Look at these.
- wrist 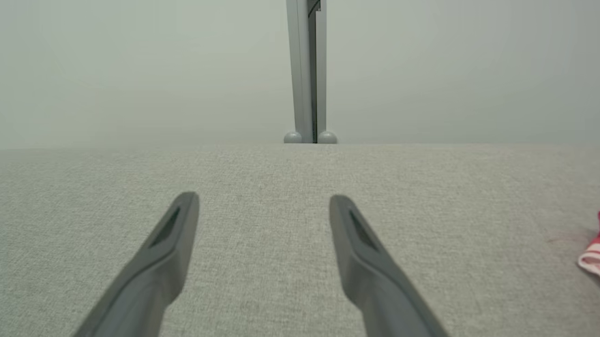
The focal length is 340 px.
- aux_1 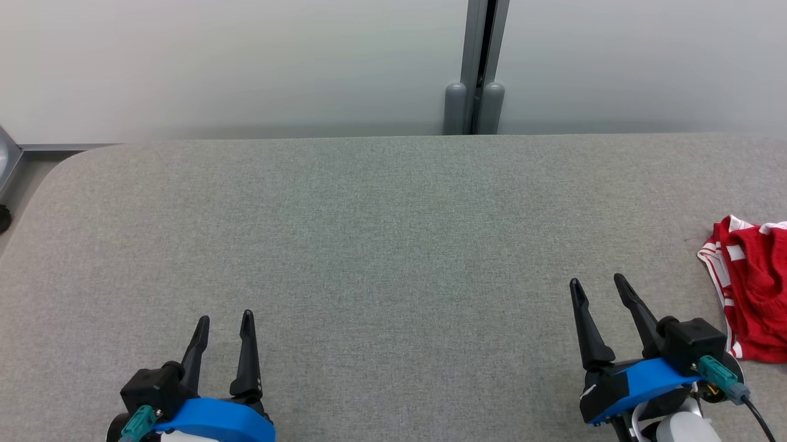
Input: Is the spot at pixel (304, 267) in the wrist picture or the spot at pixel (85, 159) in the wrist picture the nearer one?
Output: the spot at pixel (304, 267) in the wrist picture
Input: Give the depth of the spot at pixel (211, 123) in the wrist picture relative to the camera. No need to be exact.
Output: 28 in
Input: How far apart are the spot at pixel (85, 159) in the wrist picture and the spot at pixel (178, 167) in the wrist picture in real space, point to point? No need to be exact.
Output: 6 in
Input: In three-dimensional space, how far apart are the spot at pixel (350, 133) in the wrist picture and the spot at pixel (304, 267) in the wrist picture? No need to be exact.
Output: 20 in
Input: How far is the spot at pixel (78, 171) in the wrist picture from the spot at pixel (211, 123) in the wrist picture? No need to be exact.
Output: 15 in
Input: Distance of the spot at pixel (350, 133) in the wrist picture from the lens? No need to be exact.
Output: 27 in
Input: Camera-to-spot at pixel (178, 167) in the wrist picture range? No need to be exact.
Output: 14 in
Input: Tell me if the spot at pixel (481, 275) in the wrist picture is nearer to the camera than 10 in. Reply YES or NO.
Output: YES
